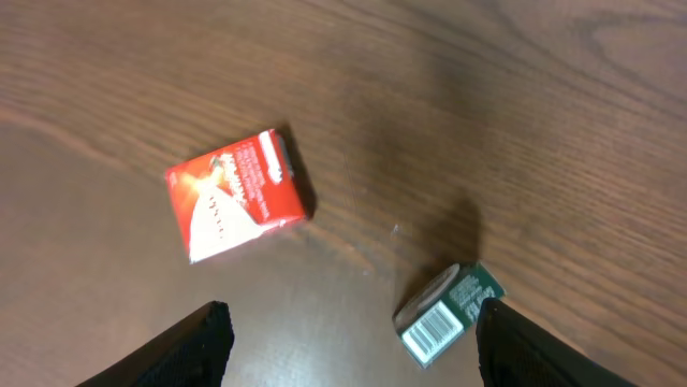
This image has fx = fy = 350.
Q: Could you tell me whether the red caplet box seen at <232, 188> would fit into a gap 2 inches wide? Reply YES or NO.
A: NO.
Q: the depth at the red caplet box seen at <232, 188>?
A: 9.8 inches.
